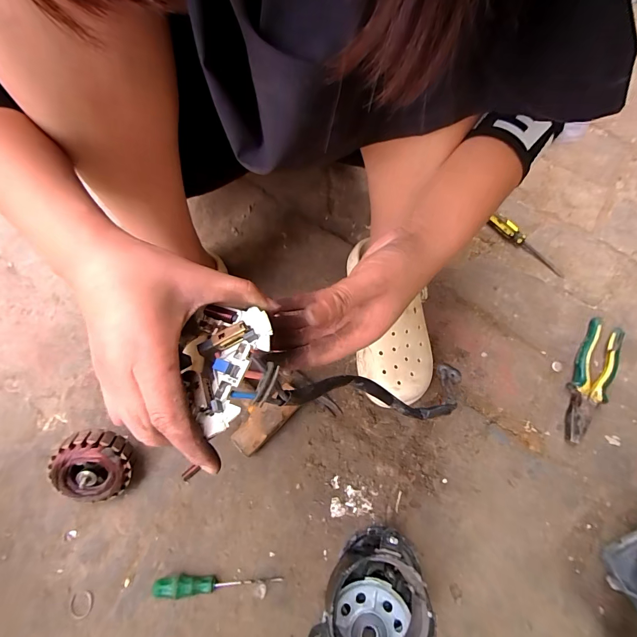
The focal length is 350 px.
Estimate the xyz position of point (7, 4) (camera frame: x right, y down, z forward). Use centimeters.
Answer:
(-16.0, -16.2, 18.2)

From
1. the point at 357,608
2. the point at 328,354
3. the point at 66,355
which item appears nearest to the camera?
the point at 328,354

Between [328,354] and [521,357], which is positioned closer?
[328,354]

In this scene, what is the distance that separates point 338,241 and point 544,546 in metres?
0.51

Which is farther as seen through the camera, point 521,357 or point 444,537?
point 521,357

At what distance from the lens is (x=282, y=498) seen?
0.45 meters

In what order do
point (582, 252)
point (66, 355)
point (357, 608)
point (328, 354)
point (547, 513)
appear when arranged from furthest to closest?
point (582, 252) > point (66, 355) > point (547, 513) > point (357, 608) > point (328, 354)

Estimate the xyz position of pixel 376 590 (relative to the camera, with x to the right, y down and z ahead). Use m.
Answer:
(0.067, 0.319, 0.414)

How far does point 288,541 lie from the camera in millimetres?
440

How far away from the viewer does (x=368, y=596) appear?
41.3 cm

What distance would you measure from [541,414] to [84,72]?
611mm

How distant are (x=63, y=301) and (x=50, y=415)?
169 mm

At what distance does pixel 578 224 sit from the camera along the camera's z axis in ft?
2.02

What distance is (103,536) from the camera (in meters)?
0.44

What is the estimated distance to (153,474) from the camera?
1.512 ft

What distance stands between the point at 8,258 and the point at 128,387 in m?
0.53

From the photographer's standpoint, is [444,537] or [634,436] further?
[634,436]

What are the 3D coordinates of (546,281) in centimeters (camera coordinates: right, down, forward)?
(37.1, -6.0, 57.5)

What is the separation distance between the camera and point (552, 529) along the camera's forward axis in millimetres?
452

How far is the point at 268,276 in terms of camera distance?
572 millimetres

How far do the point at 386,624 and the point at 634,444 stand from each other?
0.41 m

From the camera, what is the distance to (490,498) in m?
0.46

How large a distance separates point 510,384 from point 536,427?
0.07 meters
